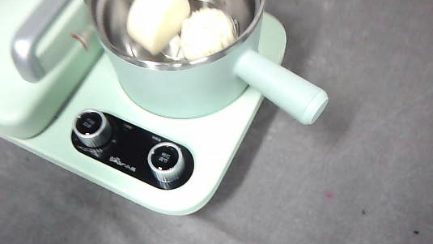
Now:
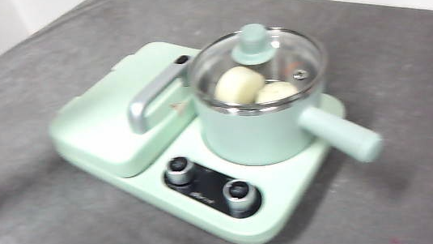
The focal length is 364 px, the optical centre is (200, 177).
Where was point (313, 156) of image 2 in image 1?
[250, 106]
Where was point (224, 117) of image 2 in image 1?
[142, 72]
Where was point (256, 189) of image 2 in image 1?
[186, 153]
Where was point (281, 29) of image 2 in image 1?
out of view
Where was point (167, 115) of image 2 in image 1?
[69, 50]
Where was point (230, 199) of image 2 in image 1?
[156, 170]
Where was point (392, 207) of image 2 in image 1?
[330, 155]
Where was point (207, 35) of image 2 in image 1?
out of view
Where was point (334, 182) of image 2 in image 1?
[271, 127]
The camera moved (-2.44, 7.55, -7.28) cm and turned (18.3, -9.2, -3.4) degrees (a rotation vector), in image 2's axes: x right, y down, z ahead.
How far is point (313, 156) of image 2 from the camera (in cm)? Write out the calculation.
Same point in image 1: (250, 106)
Lens distortion: small
With the camera's turn undone = (250, 106) rotated by (-18.3, 9.2, 3.4) degrees = (312, 228)
Parallax in y = 228 - 156 = 72 px
Pixels from centre = 228 - 177 = 51 px
Depth = (focal length * move down - pixels from centre * move ahead) / parallax = (364 * 7.55 - 51 * (-7.28)) / 72 = (2748.2 - (-371.28)) / 72 = 3119.48 / 72 = 43.3 cm
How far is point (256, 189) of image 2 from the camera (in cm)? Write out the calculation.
Same point in image 1: (186, 153)
Lens distortion: small
With the camera's turn undone = (186, 153) rotated by (-18.3, 9.2, 3.4) degrees = (244, 273)
Parallax in y = 273 - 189 = 84 px
Pixels from centre = 273 - 177 = 96 px
Depth = (focal length * move down - pixels from centre * move ahead) / parallax = (364 * 7.55 - 96 * (-7.28)) / 84 = (2748.2 - (-698.88)) / 84 = 3447.08 / 84 = 41.0 cm
